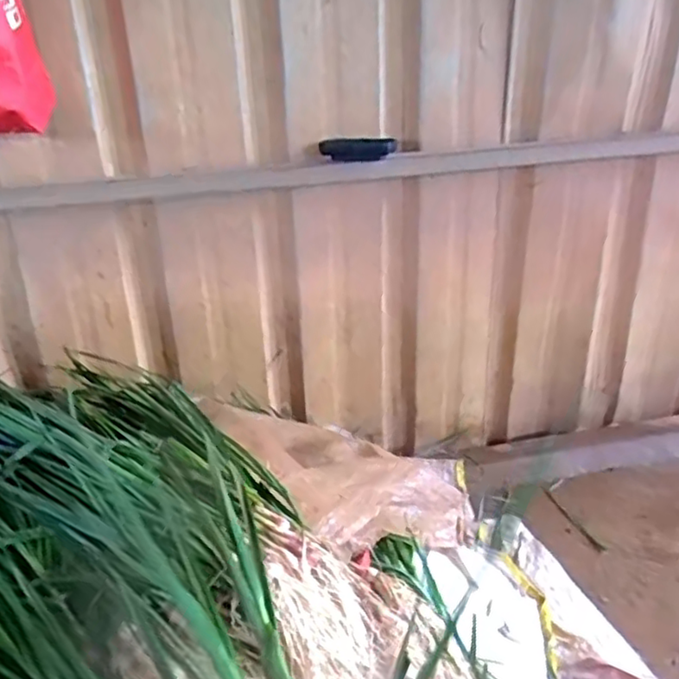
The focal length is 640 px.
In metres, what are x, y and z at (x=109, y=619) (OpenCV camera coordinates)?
(-0.169, 0.206, 0.471)

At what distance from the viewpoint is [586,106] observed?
109.1 centimetres

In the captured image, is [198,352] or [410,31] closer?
[410,31]

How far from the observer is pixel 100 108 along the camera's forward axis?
2.973 ft

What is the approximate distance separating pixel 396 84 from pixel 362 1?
125 mm

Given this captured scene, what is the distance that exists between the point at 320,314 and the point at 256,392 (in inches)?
6.98

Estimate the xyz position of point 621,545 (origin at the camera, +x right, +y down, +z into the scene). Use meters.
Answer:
(0.470, 0.344, 1.070)

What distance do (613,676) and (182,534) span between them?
25.20 inches

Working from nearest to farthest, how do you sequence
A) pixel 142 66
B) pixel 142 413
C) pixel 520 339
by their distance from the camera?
pixel 142 413 < pixel 142 66 < pixel 520 339

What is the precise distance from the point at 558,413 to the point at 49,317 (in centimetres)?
101.3

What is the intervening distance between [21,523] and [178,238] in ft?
1.841

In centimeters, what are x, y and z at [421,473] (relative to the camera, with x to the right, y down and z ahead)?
(10.6, 17.4, 83.3)

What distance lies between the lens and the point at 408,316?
1.144 m

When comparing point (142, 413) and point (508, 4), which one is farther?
point (508, 4)

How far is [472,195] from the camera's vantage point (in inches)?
41.36

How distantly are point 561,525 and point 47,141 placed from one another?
1.030m

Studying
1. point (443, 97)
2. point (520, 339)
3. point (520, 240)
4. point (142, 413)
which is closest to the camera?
point (142, 413)

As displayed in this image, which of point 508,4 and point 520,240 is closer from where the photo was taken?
point 508,4

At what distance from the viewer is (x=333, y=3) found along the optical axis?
91.4cm

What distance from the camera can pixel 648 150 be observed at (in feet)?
3.507

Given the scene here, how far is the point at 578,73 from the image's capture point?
1.048m

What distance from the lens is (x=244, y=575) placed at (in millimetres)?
466

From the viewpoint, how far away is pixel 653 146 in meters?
1.066
